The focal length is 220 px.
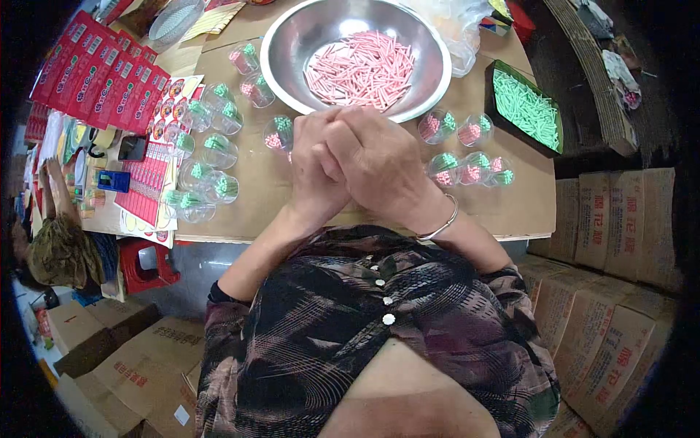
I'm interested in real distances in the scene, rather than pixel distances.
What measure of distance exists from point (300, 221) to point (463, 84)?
0.524 m

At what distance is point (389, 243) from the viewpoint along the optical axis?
0.311 m

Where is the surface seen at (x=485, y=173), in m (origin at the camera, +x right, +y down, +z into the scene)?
(0.271, -0.089, 0.381)

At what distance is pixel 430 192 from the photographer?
21.5 centimetres

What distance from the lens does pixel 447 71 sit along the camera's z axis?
0.330 meters

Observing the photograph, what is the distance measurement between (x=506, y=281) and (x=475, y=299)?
0.370 feet

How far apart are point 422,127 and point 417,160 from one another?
0.284 metres

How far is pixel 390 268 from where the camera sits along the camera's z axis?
231mm

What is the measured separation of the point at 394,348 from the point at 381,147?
0.172 metres

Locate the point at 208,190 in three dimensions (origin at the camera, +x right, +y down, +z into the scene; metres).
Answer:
(-0.275, -0.054, 0.373)

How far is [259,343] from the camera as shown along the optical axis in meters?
0.167

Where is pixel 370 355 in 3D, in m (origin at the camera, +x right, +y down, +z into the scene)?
(0.017, 0.112, 0.158)

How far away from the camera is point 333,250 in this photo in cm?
30.1

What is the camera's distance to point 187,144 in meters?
0.405

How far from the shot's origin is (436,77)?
1.120 feet

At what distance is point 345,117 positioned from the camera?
0.164 m
